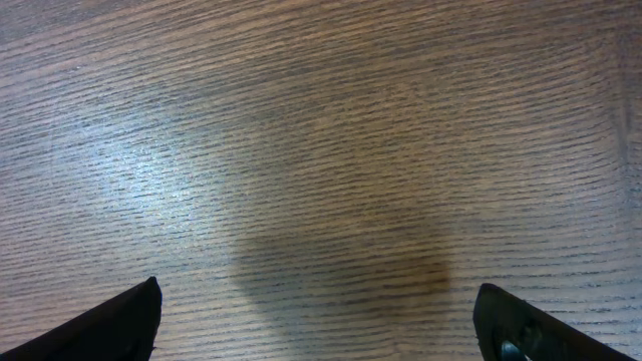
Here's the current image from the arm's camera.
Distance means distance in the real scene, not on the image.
Point (x=329, y=258) lies at a distance from point (x=127, y=73) of about 10.3 cm.
The camera is separated from point (x=329, y=258) by 11.5 cm.
The z-distance from the camera to point (x=127, y=73) is 12.3 cm.
The camera is separated from point (x=461, y=336) by 11.0 cm.
